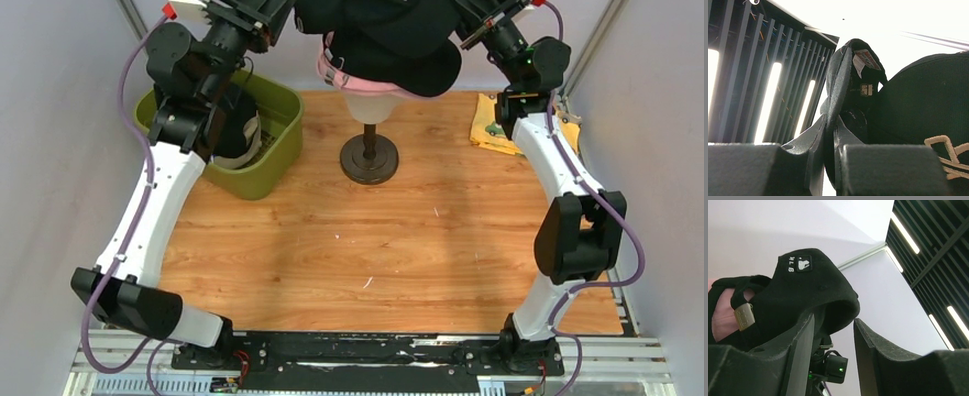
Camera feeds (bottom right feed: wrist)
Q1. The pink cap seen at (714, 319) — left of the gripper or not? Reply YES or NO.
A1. YES

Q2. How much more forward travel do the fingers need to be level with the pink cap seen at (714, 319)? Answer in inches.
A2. Estimated 1.2 in.

